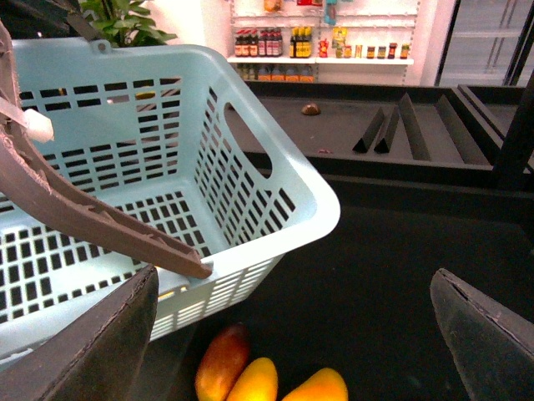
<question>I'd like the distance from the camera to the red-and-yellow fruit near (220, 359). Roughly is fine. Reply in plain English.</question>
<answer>The depth of the red-and-yellow fruit near (220, 359) is 44 cm.</answer>
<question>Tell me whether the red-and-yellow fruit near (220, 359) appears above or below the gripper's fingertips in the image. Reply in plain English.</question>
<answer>In the image, the red-and-yellow fruit near (220, 359) is below the gripper's fingertips.</answer>
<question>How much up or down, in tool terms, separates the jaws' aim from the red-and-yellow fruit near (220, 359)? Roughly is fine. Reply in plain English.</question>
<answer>According to the wrist camera, the red-and-yellow fruit near (220, 359) sits relative to the claw's center line at 33 cm down.</answer>
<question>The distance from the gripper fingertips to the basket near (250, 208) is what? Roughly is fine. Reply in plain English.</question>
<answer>From the fingertips, the distance to the basket near (250, 208) comes to 29 cm.</answer>
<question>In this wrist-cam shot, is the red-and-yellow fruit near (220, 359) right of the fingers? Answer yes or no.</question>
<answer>no</answer>
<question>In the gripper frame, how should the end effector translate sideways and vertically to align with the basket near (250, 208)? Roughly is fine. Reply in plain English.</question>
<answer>In the end effector's frame, pointing the fingers straight at the basket near (250, 208) calls for a shift of 3 cm left and 13 cm down.</answer>
